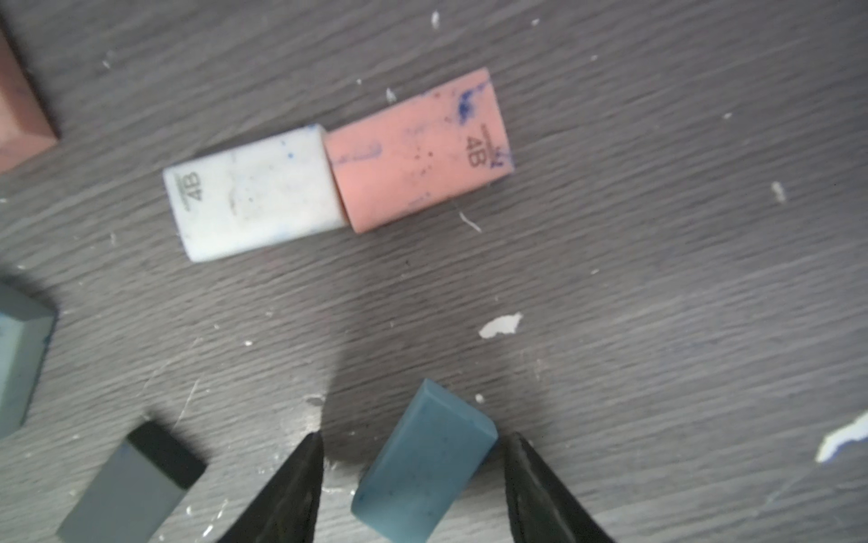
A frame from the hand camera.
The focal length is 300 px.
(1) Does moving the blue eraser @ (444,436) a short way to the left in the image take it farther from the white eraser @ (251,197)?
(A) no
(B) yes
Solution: A
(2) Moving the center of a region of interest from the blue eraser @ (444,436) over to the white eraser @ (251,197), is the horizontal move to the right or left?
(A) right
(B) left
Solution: B
